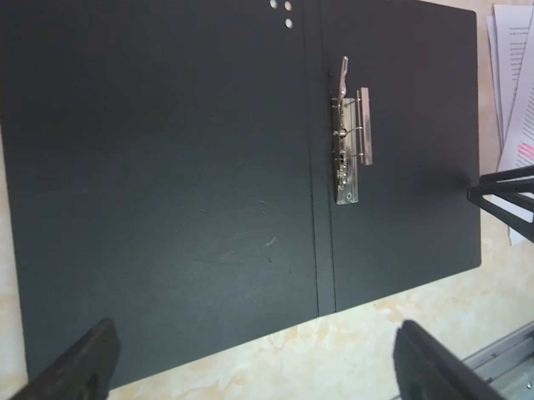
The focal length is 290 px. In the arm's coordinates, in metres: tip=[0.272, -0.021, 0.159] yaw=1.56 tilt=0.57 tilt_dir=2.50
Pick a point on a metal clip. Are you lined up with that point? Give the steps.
Metal clip: at (351, 109)
Spot straight below the gripper: (186, 237)
Error right in the picture ≈ 0.159 m
Error up in the picture ≈ 0.108 m
Picture right, in the arm's axes = (cos(yaw), sin(yaw)) = (cos(1.56), sin(1.56)) = (0.011, 1.000)
Picture up, in the arm's axes = (-sin(yaw), cos(yaw)) = (-1.000, 0.011)
Move = error right · picture right + error up · picture up = 0.159 · (0.011, 1.000) + 0.108 · (-1.000, 0.011) = (-0.106, 0.160) m
Goal = tip + move = (0.272, -0.021) + (-0.106, 0.160) = (0.166, 0.139) m
Length of the move = √((-0.106)² + 0.160²) = 0.192 m
Lined up (within 0.02 m)? 0.192 ≥ 0.02, so no
